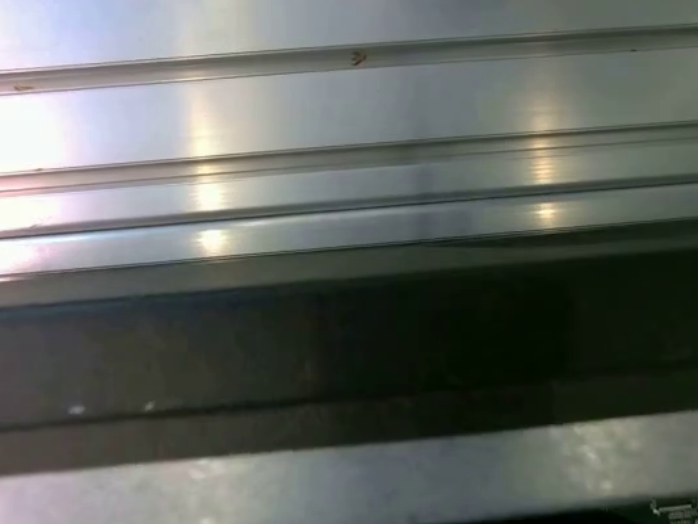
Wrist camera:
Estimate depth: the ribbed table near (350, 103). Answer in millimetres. 212mm
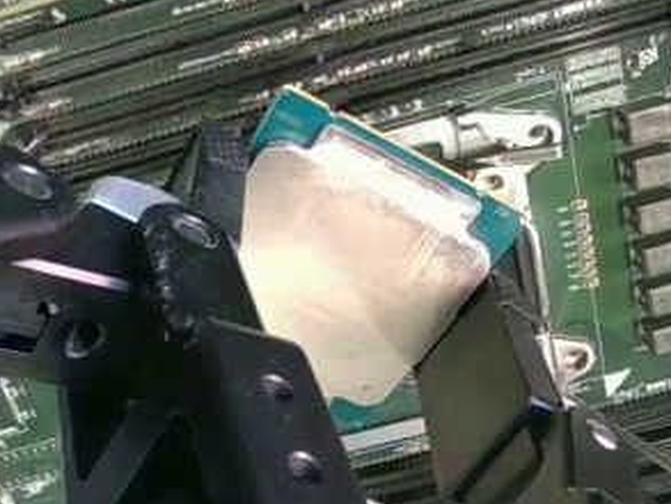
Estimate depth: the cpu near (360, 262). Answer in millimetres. 144mm
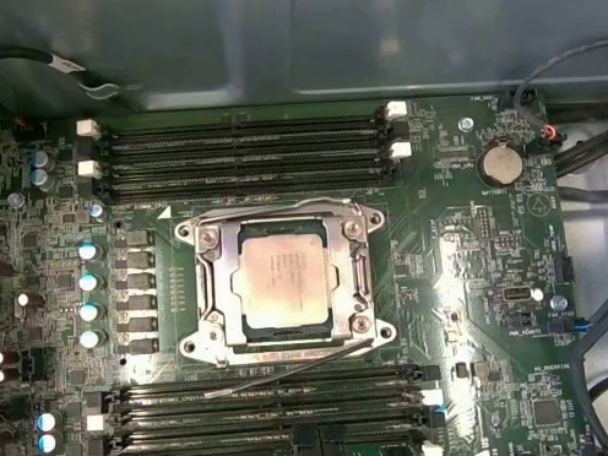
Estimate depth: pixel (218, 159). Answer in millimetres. 244mm
